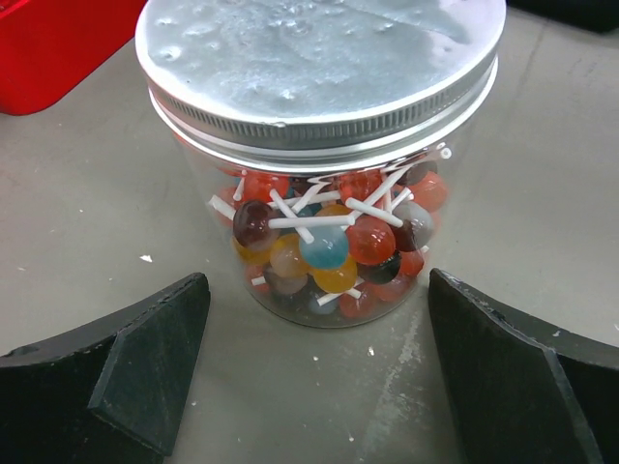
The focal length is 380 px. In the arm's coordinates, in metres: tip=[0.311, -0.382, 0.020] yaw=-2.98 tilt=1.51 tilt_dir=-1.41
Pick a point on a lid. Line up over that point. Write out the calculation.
Lid: at (293, 86)
Going straight down, the gripper lands at: (316, 281)
Gap right in the image ~ 0.004 m
Gap up in the image ~ -0.011 m, after correcting for the viewing angle (in raw pixels, the point is above the landing spot)
Image right, in the arm's axes = (cos(yaw), sin(yaw)) = (cos(-2.98), sin(-2.98)) = (-0.987, -0.161)
Image up, in the arm's axes = (-sin(yaw), cos(yaw)) = (0.161, -0.987)
Move = gap right * image right + gap up * image up = 0.004 * (-0.987, -0.161) + (-0.011) * (0.161, -0.987) = (-0.006, 0.010) m
Target = tip + move = (0.311, -0.382) + (-0.006, 0.010) = (0.305, -0.372) m
Length of the move = sqrt((-0.006)**2 + 0.010**2) = 0.012 m
Lined up before moving (within 0.02 m)? 0.012 < 0.02, so yes
